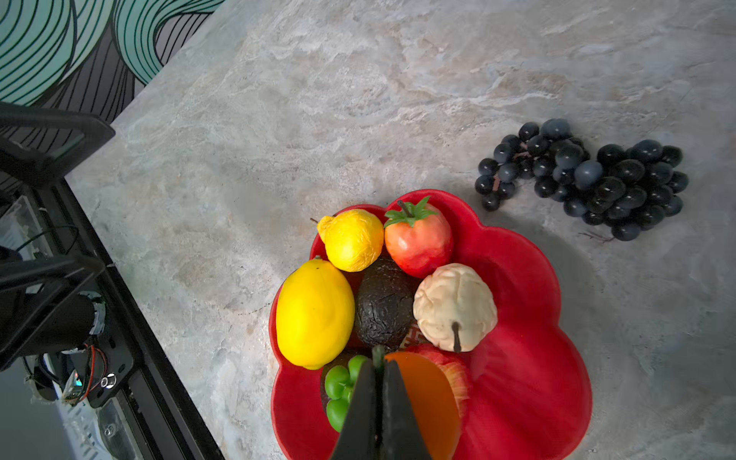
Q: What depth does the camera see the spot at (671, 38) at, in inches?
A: 11.0 in
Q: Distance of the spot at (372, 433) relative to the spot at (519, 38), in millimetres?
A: 407 mm
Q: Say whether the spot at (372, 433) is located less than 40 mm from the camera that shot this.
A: no
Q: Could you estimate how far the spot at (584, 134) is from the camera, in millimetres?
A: 273 mm
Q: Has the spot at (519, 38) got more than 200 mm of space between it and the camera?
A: yes
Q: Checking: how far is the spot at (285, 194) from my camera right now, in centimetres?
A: 33.4 cm
